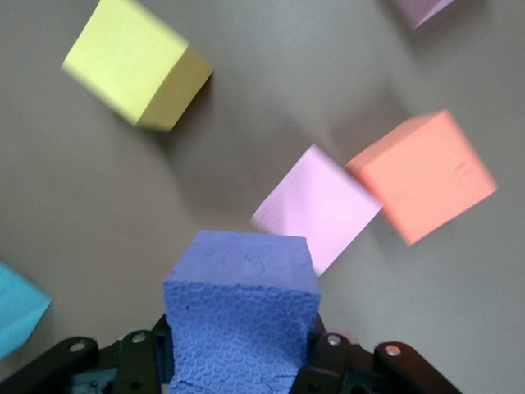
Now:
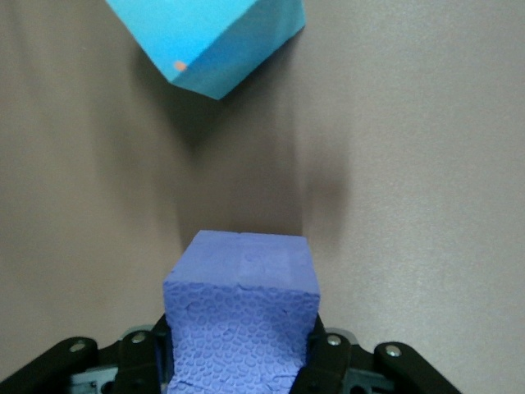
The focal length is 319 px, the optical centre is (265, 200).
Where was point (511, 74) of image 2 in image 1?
[148, 303]
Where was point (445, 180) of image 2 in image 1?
hidden
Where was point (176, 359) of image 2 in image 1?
moved
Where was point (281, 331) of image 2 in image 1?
moved
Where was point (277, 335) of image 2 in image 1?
moved
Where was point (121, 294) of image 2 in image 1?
out of view
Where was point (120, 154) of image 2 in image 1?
out of view
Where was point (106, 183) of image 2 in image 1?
out of view
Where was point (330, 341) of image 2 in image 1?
on the gripper
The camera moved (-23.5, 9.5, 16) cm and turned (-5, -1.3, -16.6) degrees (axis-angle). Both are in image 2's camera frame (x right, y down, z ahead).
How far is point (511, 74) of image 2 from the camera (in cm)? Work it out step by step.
In image 1: (148, 303)
Lens distortion: small
With the camera's turn undone = (148, 303) rotated by (5, 1.3, 16.6) degrees = (138, 237)
Parallax in x = 138 - 511 = -373 px
Pixels from centre = 138 - 265 = -127 px
Depth = (focal length × move right - pixels from centre × move ahead) / parallax = (319 × (-23.5) - (-127) × 16) / (-373) = (-7496.5 - (-2032)) / (-373) = -5464.5 / (-373) = 14.7 cm
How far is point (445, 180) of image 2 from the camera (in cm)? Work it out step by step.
In image 1: hidden, so can't triangulate
Depth ≈ 15.9 cm
